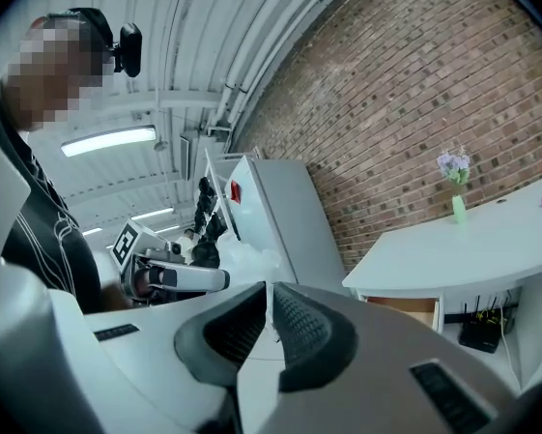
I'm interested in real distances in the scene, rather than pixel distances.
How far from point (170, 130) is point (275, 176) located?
227.5cm

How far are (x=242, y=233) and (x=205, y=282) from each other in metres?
1.133

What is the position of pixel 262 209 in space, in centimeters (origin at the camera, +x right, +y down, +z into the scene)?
(-5.6, -4.9, 92.7)

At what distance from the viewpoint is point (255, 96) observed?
161.6 centimetres

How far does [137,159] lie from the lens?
212.3cm

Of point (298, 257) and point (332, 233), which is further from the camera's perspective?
point (332, 233)

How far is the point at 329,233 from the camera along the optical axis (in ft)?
4.004

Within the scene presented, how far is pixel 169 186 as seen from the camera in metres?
3.540

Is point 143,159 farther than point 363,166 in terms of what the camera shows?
Yes

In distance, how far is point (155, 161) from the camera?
244.8 cm

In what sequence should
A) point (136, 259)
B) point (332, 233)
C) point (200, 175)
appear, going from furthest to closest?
point (200, 175), point (332, 233), point (136, 259)

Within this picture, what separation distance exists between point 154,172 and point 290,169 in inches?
131.75

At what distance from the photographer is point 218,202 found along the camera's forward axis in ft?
4.793

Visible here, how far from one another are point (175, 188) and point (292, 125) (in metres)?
3.960

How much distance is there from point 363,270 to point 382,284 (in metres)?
0.157

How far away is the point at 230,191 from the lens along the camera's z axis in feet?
4.098

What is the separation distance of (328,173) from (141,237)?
130.1 cm

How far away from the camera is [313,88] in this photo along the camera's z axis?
102.5 cm

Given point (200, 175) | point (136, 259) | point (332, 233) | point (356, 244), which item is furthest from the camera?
point (200, 175)

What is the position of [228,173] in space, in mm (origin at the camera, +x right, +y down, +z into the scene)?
(-491, -500, 1592)

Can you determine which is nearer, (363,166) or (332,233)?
(363,166)

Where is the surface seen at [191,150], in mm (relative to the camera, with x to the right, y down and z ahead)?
(-1404, -1173, 2229)

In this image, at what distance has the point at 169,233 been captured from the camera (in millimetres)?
5132
